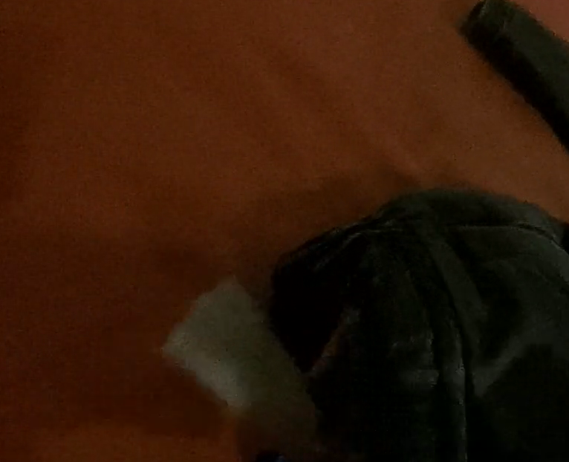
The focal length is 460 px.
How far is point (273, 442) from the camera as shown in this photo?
0.149 m

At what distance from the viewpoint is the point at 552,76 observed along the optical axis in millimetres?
287

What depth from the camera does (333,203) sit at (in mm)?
195

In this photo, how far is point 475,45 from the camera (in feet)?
0.970

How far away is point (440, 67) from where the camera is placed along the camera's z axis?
26.7 centimetres

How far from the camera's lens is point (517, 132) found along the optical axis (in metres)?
0.274

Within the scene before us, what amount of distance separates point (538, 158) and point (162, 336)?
25.6 centimetres

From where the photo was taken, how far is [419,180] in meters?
0.221

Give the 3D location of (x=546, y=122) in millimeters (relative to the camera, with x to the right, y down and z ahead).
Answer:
(184, -90, 294)

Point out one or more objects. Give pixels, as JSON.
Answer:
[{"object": "black garment", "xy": [472, 371]}, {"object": "orange cover", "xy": [64, 169]}]

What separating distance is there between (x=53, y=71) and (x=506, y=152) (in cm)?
25.2

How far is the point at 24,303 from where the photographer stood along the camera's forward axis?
0.469 feet

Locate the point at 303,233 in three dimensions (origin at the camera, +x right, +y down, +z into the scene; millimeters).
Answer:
(8, 1, 184)
